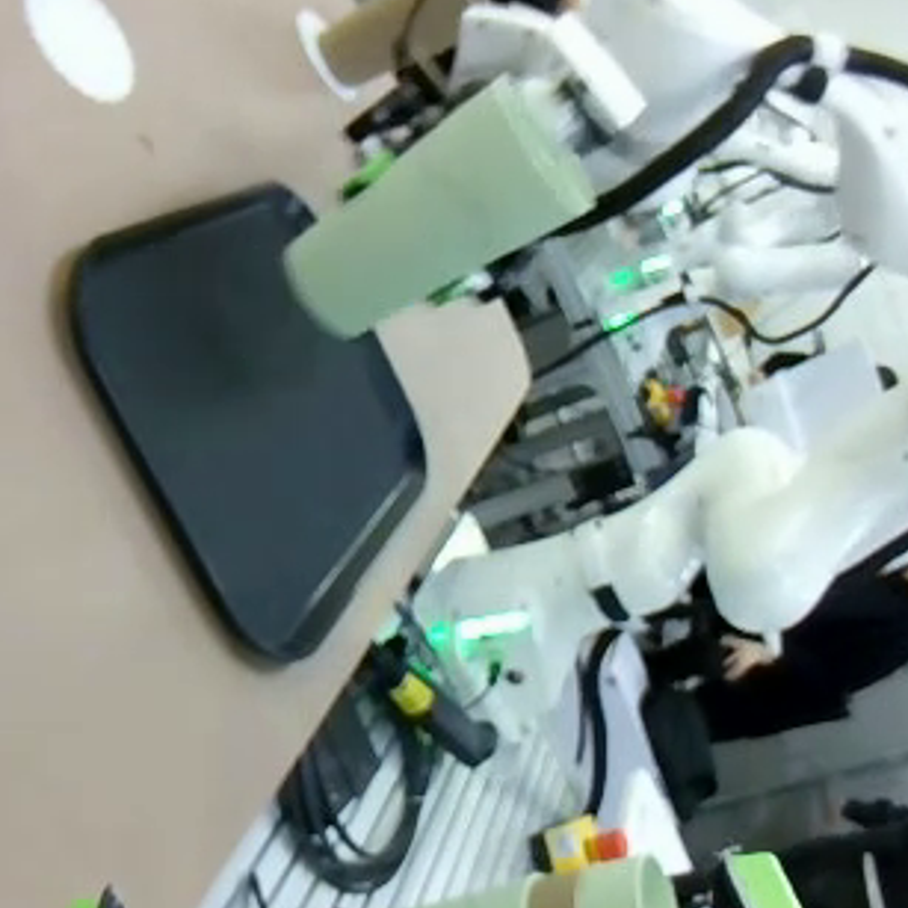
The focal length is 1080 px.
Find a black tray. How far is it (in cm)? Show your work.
Position in the image: (270, 430)
Opposite edges: (159, 218), (353, 584)
Apparent size = sqrt((353 - 159)**2 + (584 - 218)**2) = 414 px
Real size ~ 26.2 cm
Distance from the camera = focal length * real size / apparent size = 1080 * 26.2 / 414 = 68.3 cm
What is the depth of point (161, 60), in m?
0.708
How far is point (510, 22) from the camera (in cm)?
63.3
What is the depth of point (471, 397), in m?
1.021
